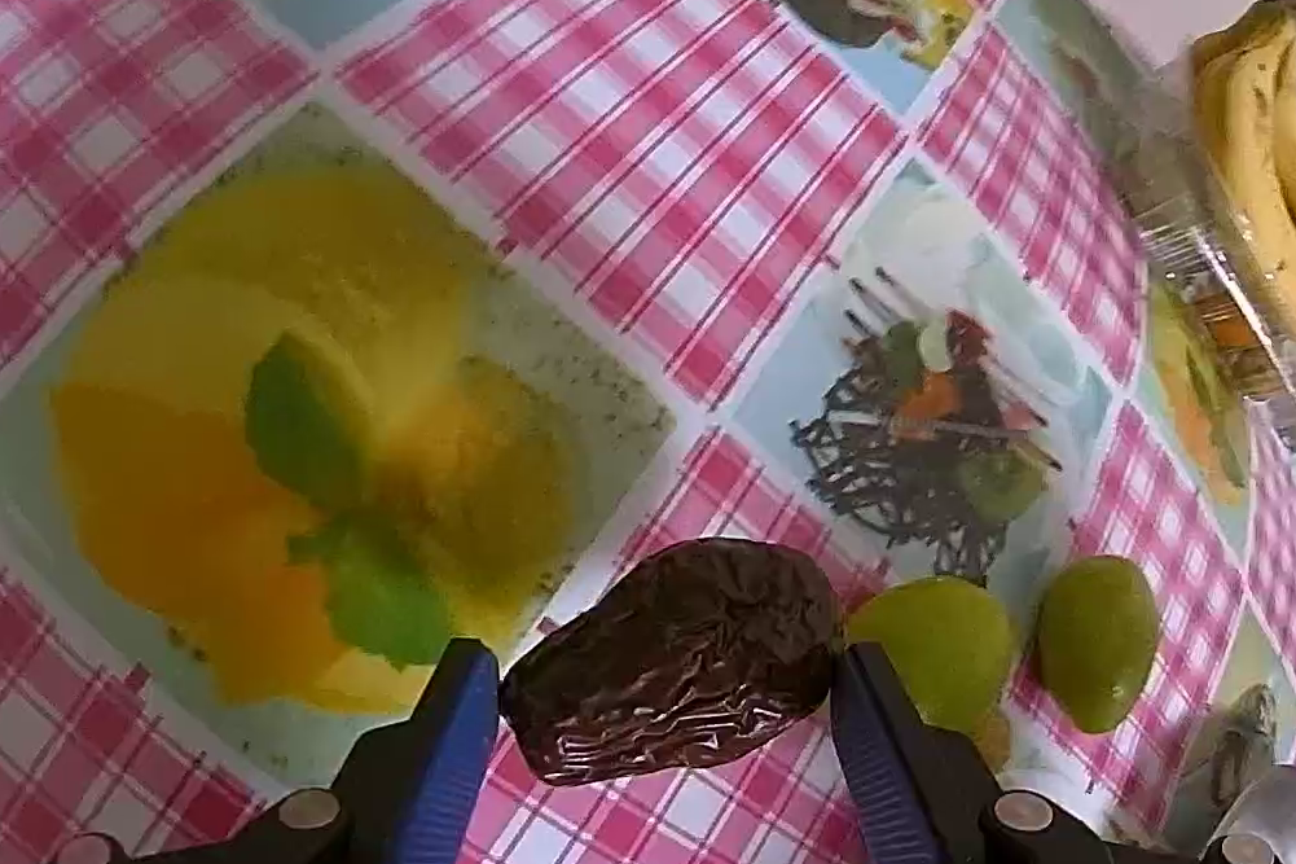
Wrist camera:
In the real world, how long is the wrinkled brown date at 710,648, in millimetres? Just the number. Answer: 56
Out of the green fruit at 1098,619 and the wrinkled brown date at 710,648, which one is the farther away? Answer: green fruit
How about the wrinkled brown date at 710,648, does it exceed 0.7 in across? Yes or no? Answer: yes
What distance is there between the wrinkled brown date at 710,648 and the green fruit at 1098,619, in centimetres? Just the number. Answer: 14.4
